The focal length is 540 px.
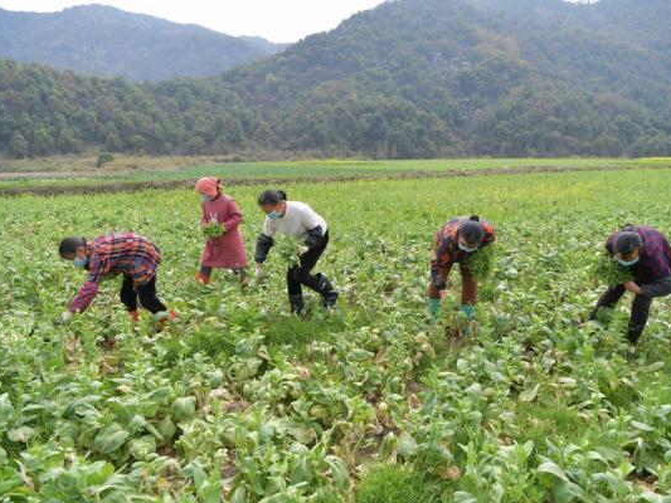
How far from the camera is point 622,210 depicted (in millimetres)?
15400

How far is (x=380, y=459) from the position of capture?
394cm

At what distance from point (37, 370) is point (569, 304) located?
5806mm

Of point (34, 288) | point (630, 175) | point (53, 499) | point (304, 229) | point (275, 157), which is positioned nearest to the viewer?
point (53, 499)

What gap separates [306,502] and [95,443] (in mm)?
1636

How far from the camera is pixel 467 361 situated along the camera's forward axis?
5.03 metres

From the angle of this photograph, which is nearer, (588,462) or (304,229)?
(588,462)

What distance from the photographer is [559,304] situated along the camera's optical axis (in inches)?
280

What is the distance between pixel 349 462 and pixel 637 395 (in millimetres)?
2769

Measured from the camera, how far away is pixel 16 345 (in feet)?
15.5

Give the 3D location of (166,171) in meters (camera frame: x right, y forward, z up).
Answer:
(-14.20, 45.60, 6.74)

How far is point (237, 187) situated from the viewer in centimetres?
2727

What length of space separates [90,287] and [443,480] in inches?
155

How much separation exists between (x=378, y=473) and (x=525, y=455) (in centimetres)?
103

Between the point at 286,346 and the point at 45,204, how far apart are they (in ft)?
55.6

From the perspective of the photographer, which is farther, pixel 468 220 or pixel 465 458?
pixel 468 220

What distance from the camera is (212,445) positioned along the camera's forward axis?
3929 mm

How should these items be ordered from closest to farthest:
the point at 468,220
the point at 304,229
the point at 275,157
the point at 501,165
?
the point at 468,220 → the point at 304,229 → the point at 501,165 → the point at 275,157

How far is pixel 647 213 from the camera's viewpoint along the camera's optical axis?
1519 cm

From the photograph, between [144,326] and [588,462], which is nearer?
[588,462]

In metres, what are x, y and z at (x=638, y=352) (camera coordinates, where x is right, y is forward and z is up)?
(3.25, 5.64, -1.08)

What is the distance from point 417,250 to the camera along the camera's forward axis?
10.4m

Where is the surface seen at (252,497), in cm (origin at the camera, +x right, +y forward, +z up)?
(-53, 344, -157)
